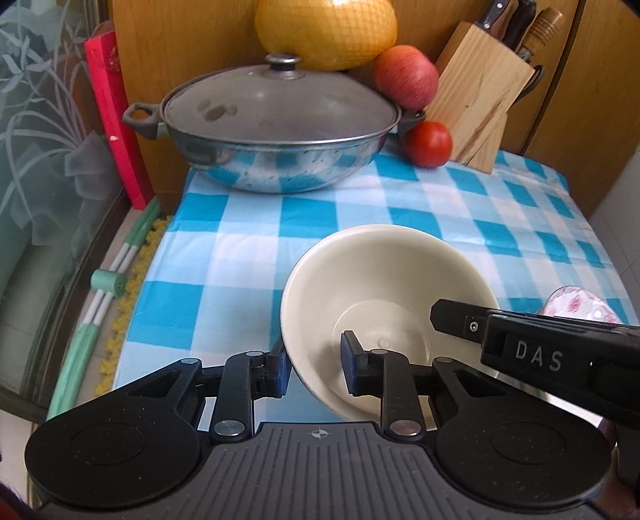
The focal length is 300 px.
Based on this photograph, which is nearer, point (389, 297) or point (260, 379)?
point (260, 379)

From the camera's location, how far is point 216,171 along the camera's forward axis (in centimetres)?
25.6

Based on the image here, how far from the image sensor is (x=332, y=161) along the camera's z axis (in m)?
0.252

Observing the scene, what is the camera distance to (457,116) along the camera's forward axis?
0.352 meters

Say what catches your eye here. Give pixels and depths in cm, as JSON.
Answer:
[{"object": "blue-and-white checked tablecloth", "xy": [360, 208], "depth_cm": 30.7}]

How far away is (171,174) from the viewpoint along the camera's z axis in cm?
55.4

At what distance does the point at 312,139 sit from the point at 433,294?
0.152 metres

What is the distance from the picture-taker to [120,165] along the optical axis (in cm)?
58.6

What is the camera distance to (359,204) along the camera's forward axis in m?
0.311

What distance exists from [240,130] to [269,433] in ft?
0.750

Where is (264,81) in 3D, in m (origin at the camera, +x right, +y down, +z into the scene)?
(-0.058, -0.198, 0.263)

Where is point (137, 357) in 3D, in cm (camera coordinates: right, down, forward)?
(-13.3, 6.3, 18.3)

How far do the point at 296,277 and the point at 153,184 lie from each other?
1.948 feet

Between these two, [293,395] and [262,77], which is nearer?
[293,395]

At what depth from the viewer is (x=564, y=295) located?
8.10 inches

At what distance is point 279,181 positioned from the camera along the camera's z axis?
0.855ft

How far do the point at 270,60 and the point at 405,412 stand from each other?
12.99 inches

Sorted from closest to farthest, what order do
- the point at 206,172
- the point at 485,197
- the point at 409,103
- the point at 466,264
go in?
the point at 466,264
the point at 206,172
the point at 409,103
the point at 485,197
